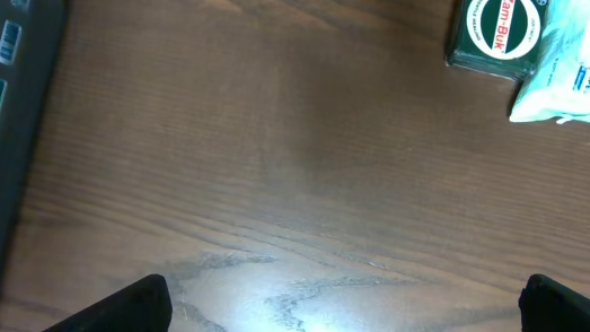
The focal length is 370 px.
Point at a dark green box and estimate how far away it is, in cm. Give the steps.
Pixel: (493, 47)
Endpoints: (456, 17), (539, 37)
Size in the image = √((539 − 456)² + (37 − 17)²) = 85 px
True size ≈ 6.3 cm
Depth = focal length × true size ÷ size in the image = 370 × 6.3 ÷ 85 = 27.4 cm
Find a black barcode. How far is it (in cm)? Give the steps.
Pixel: (12, 29)
Endpoints: (4, 62), (13, 24)
Size in the image = √((13 − 4)² + (62 − 24)²) = 39 px
True size ≈ 2.5 cm
Depth = focal length × true size ÷ size in the image = 370 × 2.5 ÷ 39 = 23.7 cm
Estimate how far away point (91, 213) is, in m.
0.275
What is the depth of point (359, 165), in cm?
28.3
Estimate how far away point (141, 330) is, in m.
0.086
